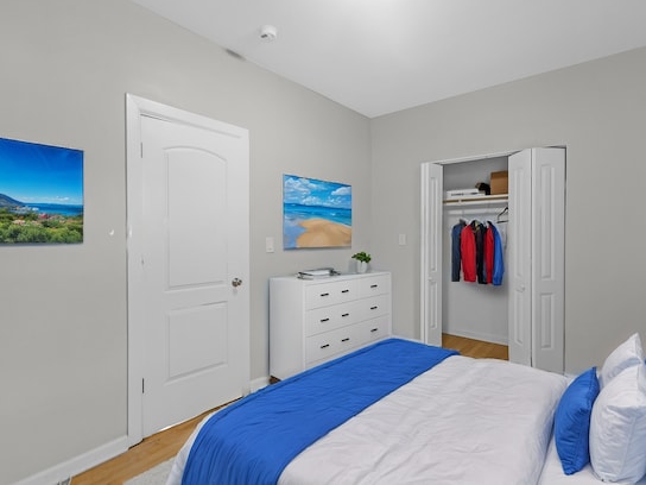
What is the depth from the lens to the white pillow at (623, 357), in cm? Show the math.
Edge pixels: (598, 375), (642, 348)
Actual size across the view ≈ 20.0 cm
Apparent size = √((642 − 598)² + (375 − 348)²) = 52 px
Focal length ≈ 390 px
Distance from the camera = focal length × actual size ÷ apparent size = 390 × 20.0 ÷ 52 = 150.0 cm
